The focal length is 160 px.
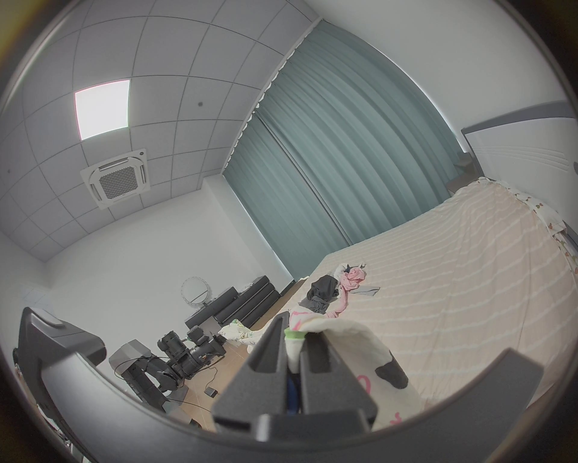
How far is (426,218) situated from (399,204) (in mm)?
497

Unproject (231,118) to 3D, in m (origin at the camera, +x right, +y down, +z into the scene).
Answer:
(-0.887, -1.758, 2.010)

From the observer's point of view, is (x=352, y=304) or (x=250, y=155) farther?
(x=250, y=155)

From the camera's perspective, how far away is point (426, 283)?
1.833 feet

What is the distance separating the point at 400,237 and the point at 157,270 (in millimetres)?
3411

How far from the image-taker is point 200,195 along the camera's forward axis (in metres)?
3.154

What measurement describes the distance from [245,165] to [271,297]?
8.298 feet

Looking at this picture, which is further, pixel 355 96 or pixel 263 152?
pixel 263 152

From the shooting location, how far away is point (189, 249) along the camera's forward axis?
262.0 centimetres

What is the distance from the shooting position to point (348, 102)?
4.396ft

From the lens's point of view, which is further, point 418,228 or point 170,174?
point 170,174

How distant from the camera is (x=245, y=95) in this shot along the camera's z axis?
1.730 m

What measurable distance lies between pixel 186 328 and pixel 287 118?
11.761 feet

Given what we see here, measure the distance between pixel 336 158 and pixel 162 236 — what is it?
3156 mm

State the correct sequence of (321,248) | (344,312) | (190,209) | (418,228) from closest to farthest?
(344,312)
(418,228)
(321,248)
(190,209)

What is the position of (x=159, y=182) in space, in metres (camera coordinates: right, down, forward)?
(-2.219, -0.837, 2.133)

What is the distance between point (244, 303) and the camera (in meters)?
2.503

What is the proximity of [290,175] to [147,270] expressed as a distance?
9.396 ft

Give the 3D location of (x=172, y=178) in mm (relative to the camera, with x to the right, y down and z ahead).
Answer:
(-2073, -939, 2285)

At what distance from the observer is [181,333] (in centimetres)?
196.2

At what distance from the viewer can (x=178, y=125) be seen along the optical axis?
59.20 inches

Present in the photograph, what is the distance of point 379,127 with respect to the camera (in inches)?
50.90

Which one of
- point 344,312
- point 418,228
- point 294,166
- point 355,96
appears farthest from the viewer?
point 294,166
